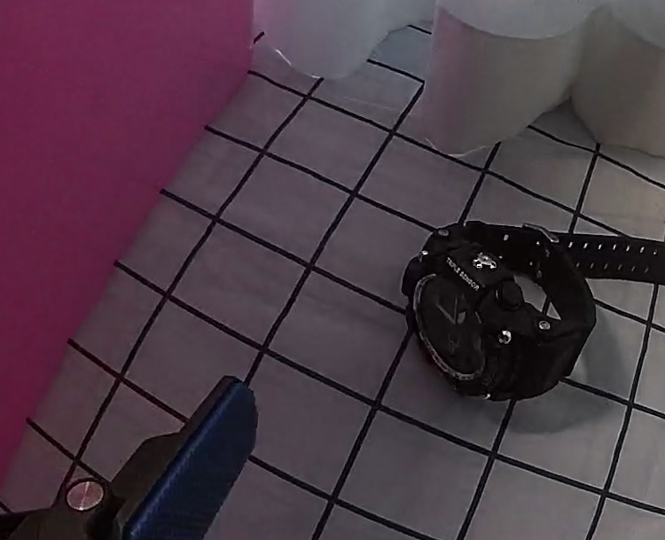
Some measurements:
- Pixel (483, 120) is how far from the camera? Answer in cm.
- 22.6 centimetres.
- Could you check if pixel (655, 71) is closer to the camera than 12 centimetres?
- No.
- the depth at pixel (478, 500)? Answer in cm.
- 18.1 centimetres.
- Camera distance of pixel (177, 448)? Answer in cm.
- 9.3 centimetres.
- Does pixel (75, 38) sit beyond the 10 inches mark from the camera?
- No.
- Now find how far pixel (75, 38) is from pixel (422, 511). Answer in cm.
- 18.8 centimetres.
